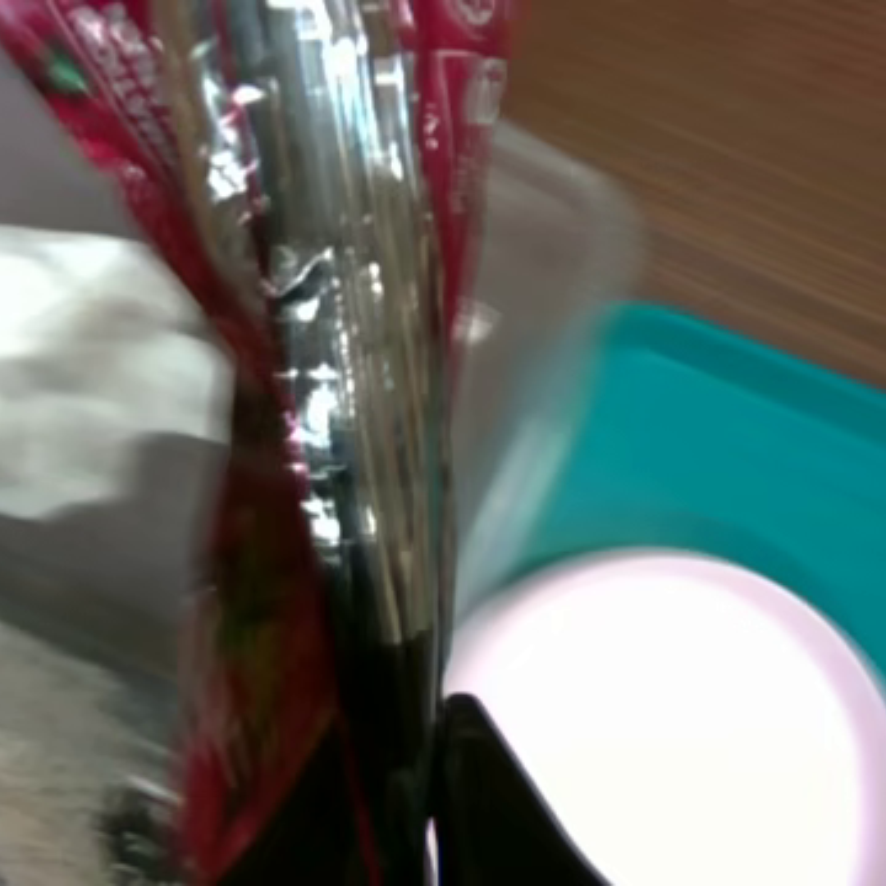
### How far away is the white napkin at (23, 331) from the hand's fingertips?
8.1 in.

